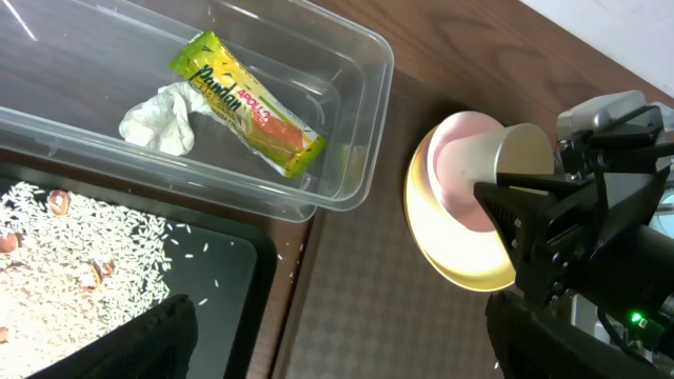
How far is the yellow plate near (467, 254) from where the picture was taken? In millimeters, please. 368 mm
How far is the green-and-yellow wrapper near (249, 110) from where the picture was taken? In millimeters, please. 290 mm
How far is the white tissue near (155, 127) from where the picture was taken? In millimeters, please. 246 mm
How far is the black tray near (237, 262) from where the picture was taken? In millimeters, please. 287 mm
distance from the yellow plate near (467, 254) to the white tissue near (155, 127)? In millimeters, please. 318 mm
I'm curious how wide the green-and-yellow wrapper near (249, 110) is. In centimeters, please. 4 cm
